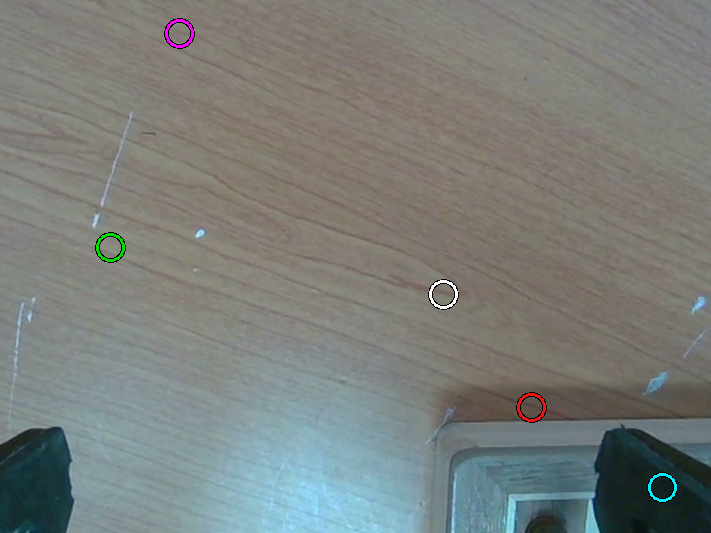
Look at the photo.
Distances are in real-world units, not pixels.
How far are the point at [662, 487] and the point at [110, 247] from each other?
0.198 m
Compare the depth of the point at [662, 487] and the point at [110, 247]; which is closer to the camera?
the point at [662, 487]
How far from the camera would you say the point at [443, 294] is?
0.236 m
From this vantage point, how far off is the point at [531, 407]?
0.250 m
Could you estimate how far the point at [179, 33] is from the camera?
0.206 m
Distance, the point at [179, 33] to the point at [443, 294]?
0.143 m
